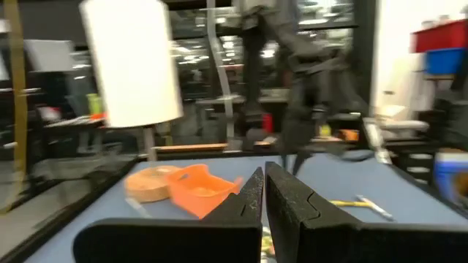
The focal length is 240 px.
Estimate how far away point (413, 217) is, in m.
0.408
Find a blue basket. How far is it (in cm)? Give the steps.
Position in the image: (442, 58)
Endpoints: (444, 49), (445, 74)
Span in pixels = sqrt((445 - 444)^2 + (74 - 49)^2) = 25 px
Physical span: about 21.0 cm
Depth = focal length * physical span / span in pixels = 240 * 21.0 / 25 = 201.6 cm
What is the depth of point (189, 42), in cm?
341.8
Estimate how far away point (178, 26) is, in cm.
324.6
